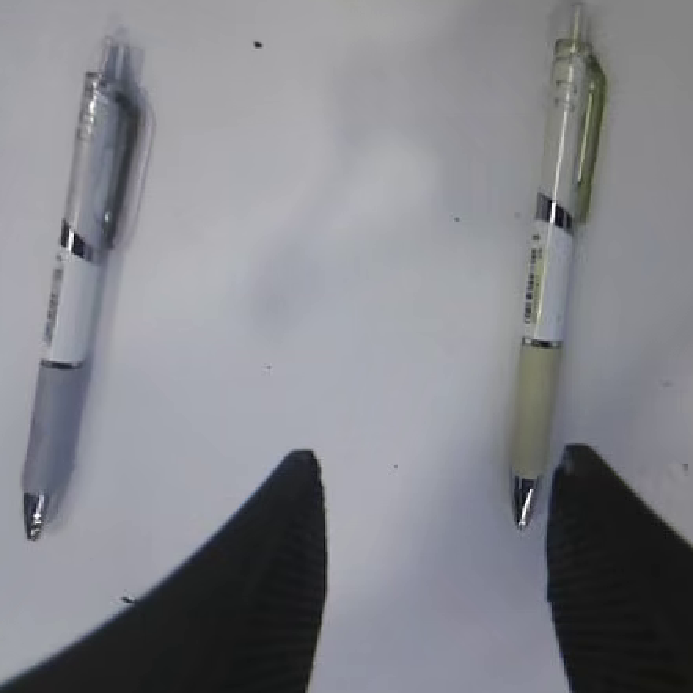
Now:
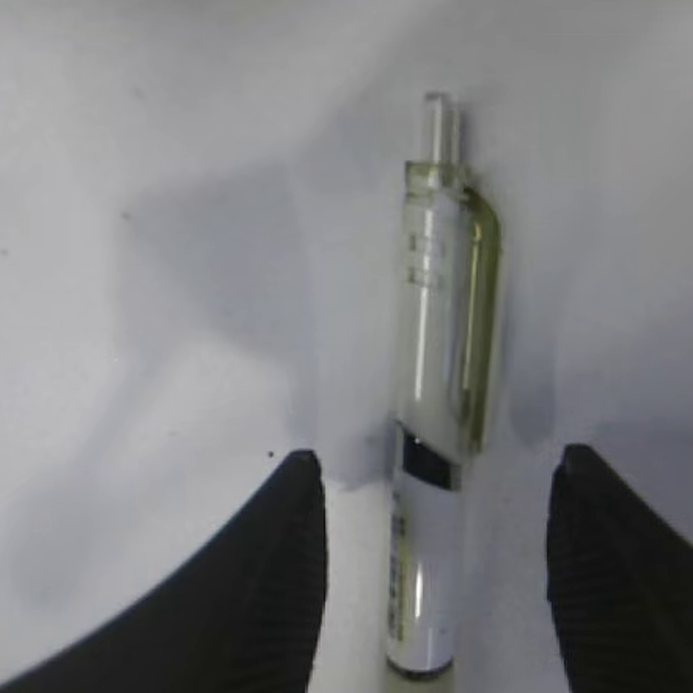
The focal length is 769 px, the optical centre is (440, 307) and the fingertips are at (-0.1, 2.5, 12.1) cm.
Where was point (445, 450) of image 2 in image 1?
[569, 209]
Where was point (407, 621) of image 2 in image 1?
[540, 310]
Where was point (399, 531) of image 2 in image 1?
[538, 257]
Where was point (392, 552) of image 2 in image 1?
[530, 272]
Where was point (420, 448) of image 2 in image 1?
[555, 205]
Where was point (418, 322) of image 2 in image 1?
[558, 132]
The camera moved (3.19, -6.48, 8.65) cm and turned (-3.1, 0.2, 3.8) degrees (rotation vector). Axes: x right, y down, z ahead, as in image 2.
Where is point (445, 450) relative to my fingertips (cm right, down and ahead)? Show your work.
Match in image 1: (569, 209)
Lens distortion: small
Corrected for the turn = (569, 209) rotated by (3.1, -0.2, -3.8) degrees = (559, 158)
Parallax in y = 158 − 450 = -292 px
Pixels from centre = 158 − 307 = -149 px
Depth = (focal length × move down − pixels from centre × move ahead) ÷ parallax = (769 × (-6.48) − (-149) × 8.65) ÷ (-292) = (-4983.12 − (-1288.85)) ÷ (-292) = -3694.27 ÷ (-292) = 12.7 cm
Right of the camera = (x − centre x) × depth ÷ focal length = (445 − 440) × 12.7 ÷ 769 = 0.1 cm
Down from the camera = (y − centre y) × depth ÷ focal length = (450 − 307) × 12.7 ÷ 769 = 2.4 cm
Offset = (right, down, depth) − fingertips = (0.1, 2.4, 12.7) − (-0.1, 2.5, 12.1) = (0.2, -0.1, 0.6) cm
Is that point where the fingertips would close? maybe
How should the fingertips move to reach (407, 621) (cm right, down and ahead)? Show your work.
Match in image 1: (540, 310)
Lens distortion: small
Corrected for the turn = (540, 310) rotated by (3.1, -0.2, -3.8) degrees = (536, 262)
Parallax in y = 262 − 621 = -359 px
Pixels from centre = 262 − 307 = -45 px
Depth = (focal length × move down − pixels from centre × move ahead) ÷ parallax = (769 × (-6.48) − (-45) × 8.65) ÷ (-359) = (-4983.12 − (-389.25)) ÷ (-359) = -4593.87 ÷ (-359) = 12.8 cm
Right of the camera = (x − centre x) × depth ÷ focal length = (407 − 440) × 12.8 ÷ 769 = -0.5 cm
Down from the camera = (y − centre y) × depth ÷ focal length = (621 − 307) × 12.8 ÷ 769 = 5.2 cm
Offset = (right, down, depth) − fingertips = (-0.5, 5.2, 12.8) − (-0.1, 2.5, 12.1) = (-0.4, 2.7, 0.7) cm
Is that point where the fingertips would close? no
